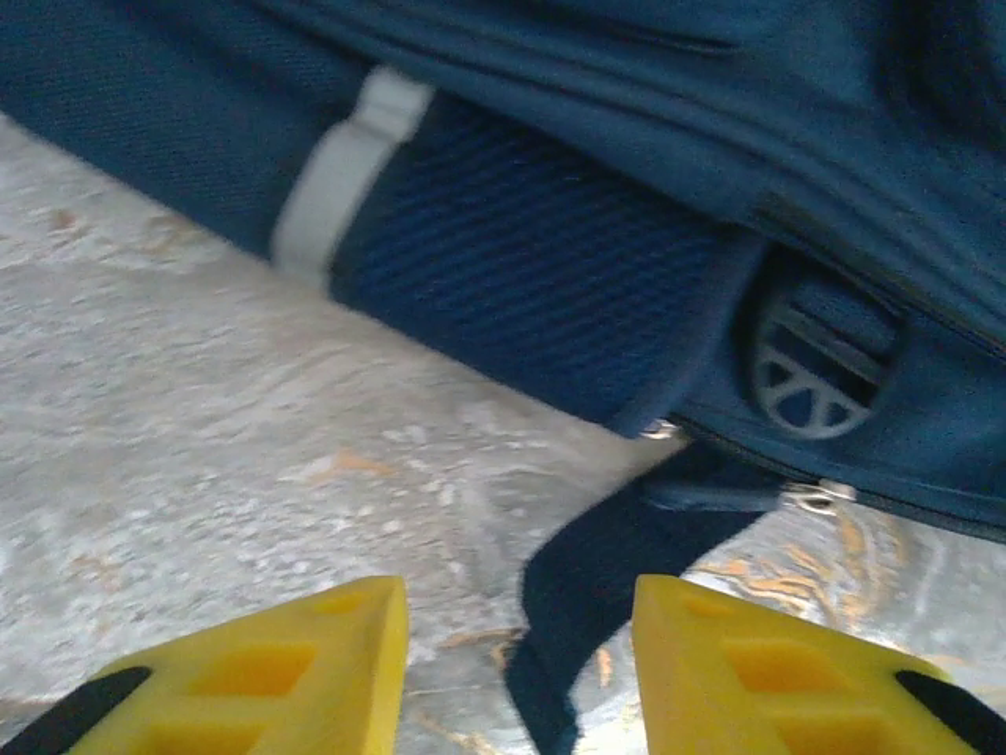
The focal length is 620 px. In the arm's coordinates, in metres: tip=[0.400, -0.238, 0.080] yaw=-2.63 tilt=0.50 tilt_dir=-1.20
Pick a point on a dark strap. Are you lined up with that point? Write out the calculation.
Dark strap: pixel (590, 581)
Spot straight below the gripper: (493, 524)
Gap right in the picture ~ 0.023 m
Gap up in the picture ~ -0.012 m
Picture right, in the arm's axes = (cos(yaw), sin(yaw)) = (cos(-2.63), sin(-2.63)) = (-0.872, -0.490)
Picture up, in the arm's axes = (-sin(yaw), cos(yaw)) = (0.490, -0.872)
Move = gap right * picture right + gap up * picture up = 0.023 * (-0.872, -0.490) + (-0.012) * (0.490, -0.872) = (-0.026, -0.001) m
Goal = tip + move = (0.400, -0.238) + (-0.026, -0.001) = (0.374, -0.239) m
Distance to move = sqrt((-0.026)**2 + (-0.001)**2) = 0.026 m
Lined up (within 0.02 m)? 0.026 >= 0.02, so no
